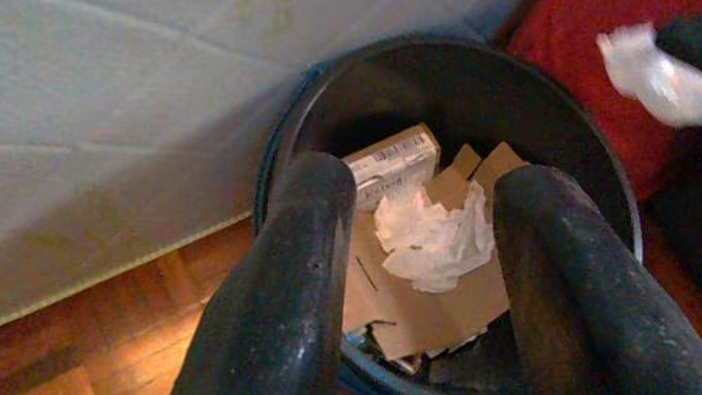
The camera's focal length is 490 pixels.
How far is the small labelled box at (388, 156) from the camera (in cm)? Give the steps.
True size ≈ 4.8 cm
Edges: (381, 140), (401, 184)
Size in pixels = √((401 - 381)² + (184 - 140)²) = 48 px
Distance = focal length × true size / size in pixels = 490 × 4.8 / 48 = 49.0 cm
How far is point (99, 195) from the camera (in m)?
0.37
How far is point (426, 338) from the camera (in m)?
0.43
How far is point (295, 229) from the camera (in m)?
0.07
